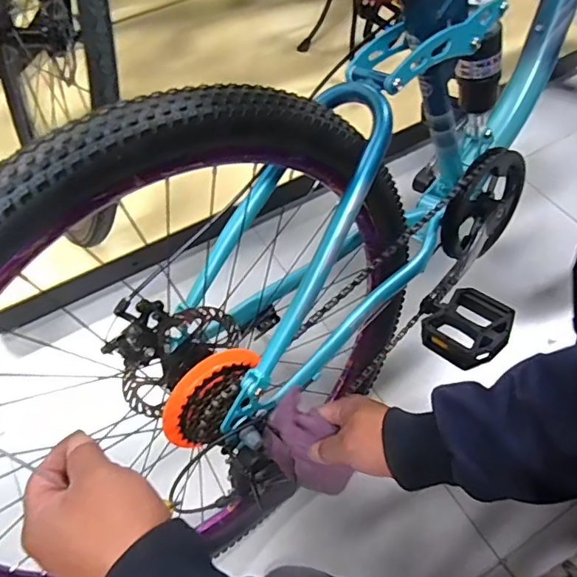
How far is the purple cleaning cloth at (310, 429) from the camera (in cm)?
54.5
